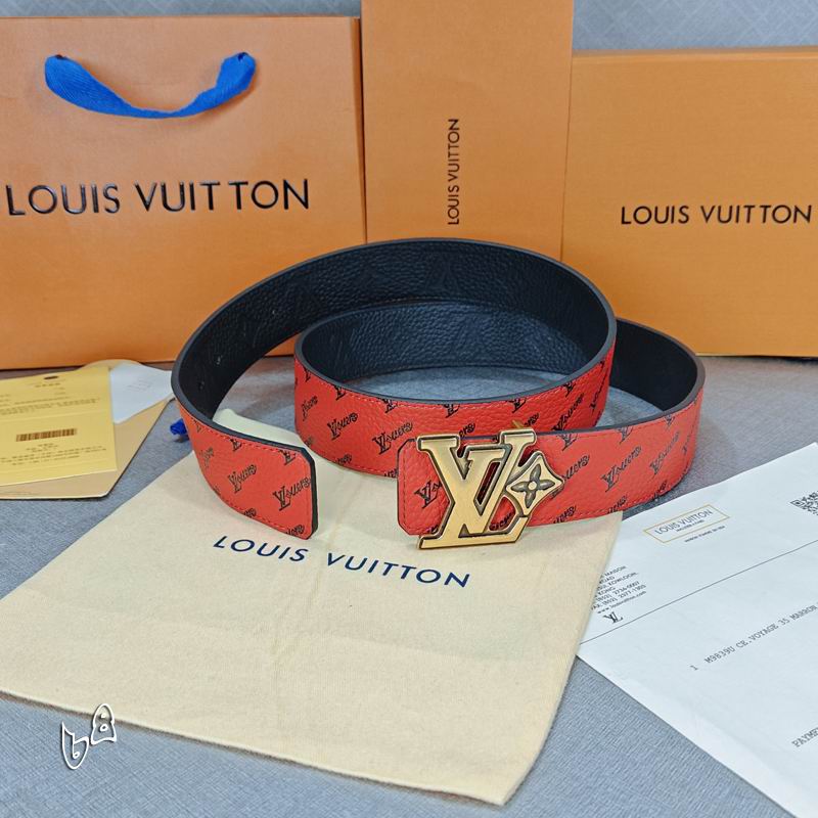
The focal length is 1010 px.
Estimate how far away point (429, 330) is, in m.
0.445
